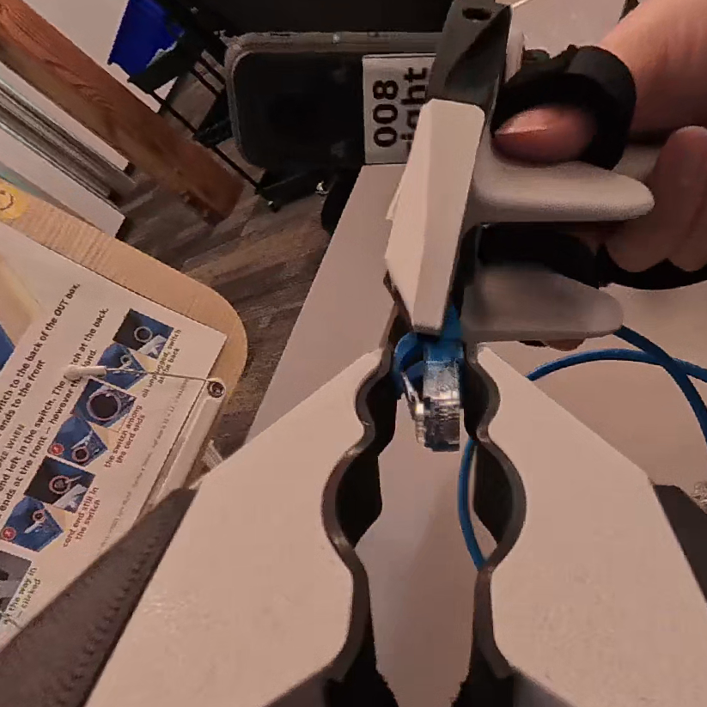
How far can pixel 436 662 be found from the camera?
16.06 inches

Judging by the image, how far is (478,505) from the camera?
110mm

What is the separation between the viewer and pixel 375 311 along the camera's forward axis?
0.676 meters

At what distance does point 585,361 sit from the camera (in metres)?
0.415

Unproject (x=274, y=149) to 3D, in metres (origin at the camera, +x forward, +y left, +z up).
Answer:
(0.273, 0.027, 0.075)

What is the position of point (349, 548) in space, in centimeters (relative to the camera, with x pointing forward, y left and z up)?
(8.6, 0.0, -2.5)

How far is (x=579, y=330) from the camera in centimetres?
18.0

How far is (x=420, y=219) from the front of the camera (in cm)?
14.9

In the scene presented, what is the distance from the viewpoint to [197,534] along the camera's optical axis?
0.089m

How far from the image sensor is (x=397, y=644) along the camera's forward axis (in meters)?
0.436

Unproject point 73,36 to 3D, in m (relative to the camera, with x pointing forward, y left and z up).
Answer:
(5.000, 1.776, 2.031)

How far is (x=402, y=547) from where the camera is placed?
48.0cm
